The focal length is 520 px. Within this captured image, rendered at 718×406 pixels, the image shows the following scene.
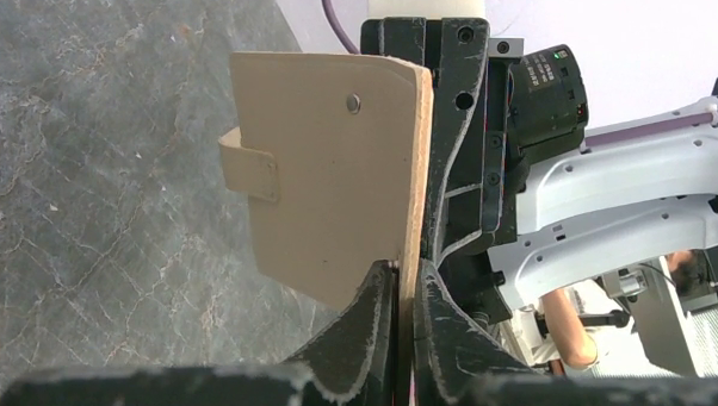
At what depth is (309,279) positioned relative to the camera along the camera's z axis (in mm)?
188

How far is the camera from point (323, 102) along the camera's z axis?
0.159 meters

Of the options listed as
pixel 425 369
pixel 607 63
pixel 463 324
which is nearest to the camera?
pixel 425 369

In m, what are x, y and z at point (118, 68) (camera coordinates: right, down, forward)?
(-0.143, -0.081, 0.323)

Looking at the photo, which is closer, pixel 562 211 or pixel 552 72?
pixel 552 72

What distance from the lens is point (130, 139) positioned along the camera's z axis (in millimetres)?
311

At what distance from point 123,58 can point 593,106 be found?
0.592 metres

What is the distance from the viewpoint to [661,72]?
0.656m

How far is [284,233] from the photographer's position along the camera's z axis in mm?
191

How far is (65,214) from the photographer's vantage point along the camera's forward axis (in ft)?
0.827

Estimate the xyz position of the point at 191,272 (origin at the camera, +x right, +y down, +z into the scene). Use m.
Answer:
(-0.099, 0.041, 0.319)

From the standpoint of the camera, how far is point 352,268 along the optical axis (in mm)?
170

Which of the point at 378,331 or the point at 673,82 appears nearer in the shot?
the point at 378,331

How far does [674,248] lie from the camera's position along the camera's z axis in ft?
1.356

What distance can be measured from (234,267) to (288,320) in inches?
2.63

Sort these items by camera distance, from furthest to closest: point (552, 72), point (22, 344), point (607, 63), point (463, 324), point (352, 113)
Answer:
1. point (607, 63)
2. point (552, 72)
3. point (22, 344)
4. point (352, 113)
5. point (463, 324)

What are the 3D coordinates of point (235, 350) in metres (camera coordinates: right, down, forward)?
(-0.076, 0.092, 0.329)

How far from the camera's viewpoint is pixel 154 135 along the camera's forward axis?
1.091 feet

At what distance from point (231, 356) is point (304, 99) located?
0.213 meters

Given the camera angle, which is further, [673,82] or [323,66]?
[673,82]

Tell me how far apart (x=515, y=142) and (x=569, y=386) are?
0.309 m

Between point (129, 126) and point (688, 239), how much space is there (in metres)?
0.425

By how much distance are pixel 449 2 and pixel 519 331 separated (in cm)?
136.6
